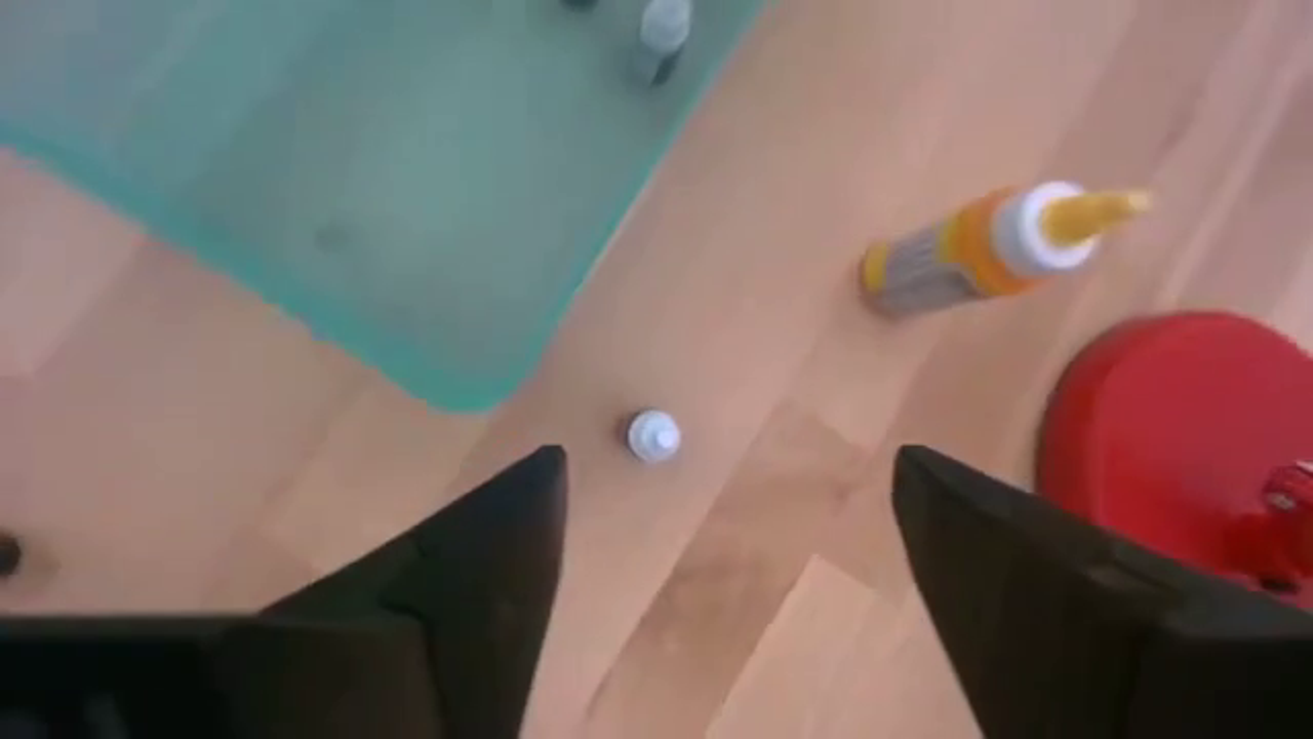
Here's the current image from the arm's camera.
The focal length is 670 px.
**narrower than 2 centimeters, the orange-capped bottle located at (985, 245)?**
Nope.

